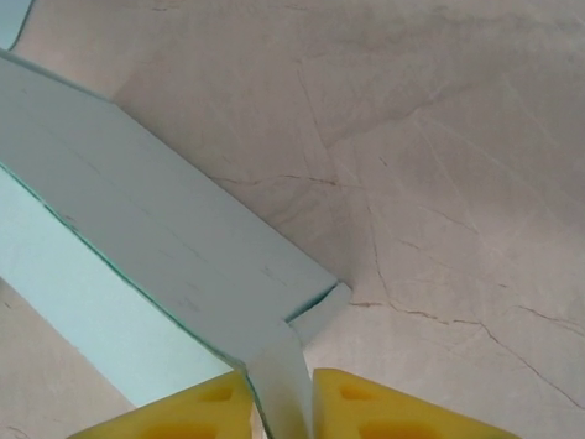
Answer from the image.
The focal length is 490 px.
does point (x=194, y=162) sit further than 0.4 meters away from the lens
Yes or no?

No

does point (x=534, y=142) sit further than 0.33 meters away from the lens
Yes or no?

No

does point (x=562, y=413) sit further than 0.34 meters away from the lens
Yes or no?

No

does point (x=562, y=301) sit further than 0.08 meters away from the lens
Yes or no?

Yes

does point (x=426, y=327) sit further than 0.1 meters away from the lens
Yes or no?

Yes

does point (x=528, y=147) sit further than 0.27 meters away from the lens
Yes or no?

No

